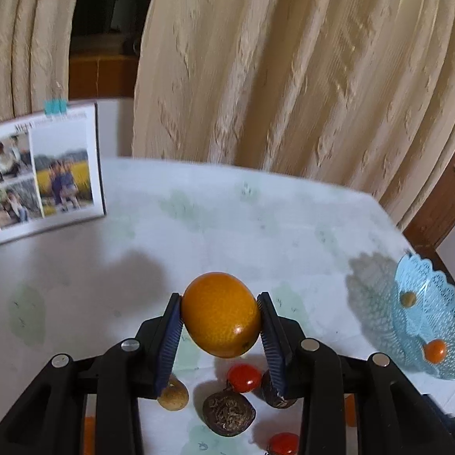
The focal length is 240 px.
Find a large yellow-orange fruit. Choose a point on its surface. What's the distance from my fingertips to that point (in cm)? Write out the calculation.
Where the fingertips would meet: pixel (219, 300), depth ≈ 13.1 cm
Large yellow-orange fruit: pixel (219, 308), depth ≈ 9.9 cm
Ahead = object depth - fingertip depth = 9.9 - 13.1 = -3.2 cm
Right of the fingertips ≈ 0.0 cm
Down from the fingertips ≈ -0.5 cm
Total distance = √(ahead² + right² + down²) = √((-3.2)² + 0.0² + (-0.5)²) = 3.2 cm
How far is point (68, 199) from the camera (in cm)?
25.1
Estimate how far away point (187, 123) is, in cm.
54.5
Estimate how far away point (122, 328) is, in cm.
19.9
